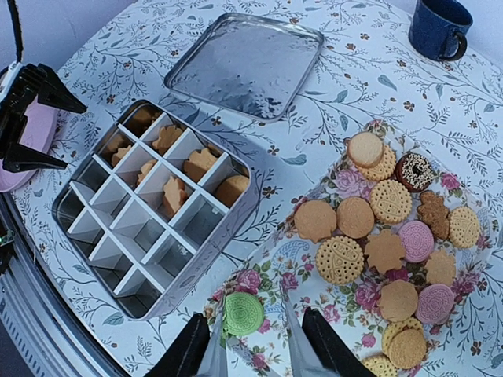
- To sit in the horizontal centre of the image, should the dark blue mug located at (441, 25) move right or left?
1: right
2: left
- 2
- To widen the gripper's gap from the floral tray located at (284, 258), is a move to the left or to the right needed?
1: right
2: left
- 2
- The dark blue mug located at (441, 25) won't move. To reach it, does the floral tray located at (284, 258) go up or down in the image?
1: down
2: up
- 2
